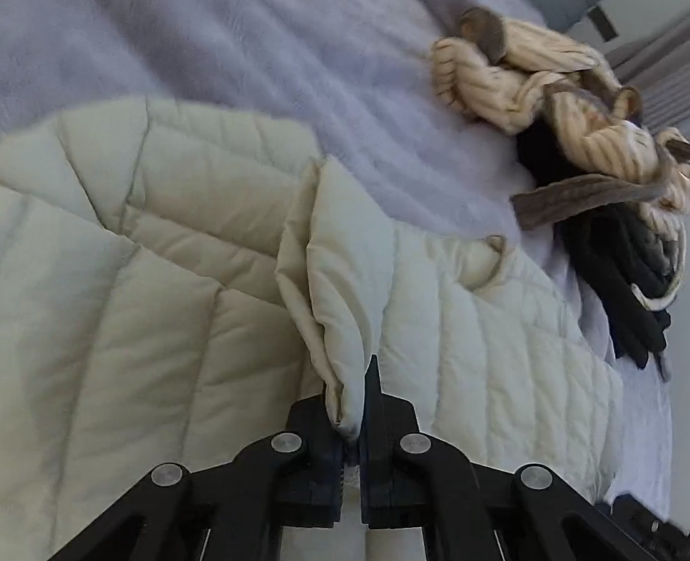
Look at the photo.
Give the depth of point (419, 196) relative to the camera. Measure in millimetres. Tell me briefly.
I'd say 272 mm.
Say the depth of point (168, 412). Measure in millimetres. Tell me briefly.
Point (168, 412) sits about 111 mm away.
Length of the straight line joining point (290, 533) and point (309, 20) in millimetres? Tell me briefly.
Straight line: 357 mm.
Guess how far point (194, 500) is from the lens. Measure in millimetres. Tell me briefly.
Looks like 65 mm.
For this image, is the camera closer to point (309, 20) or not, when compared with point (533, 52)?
yep
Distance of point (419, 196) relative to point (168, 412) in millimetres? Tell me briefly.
That's roughly 222 mm.
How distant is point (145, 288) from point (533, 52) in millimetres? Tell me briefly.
About 555 mm apart.
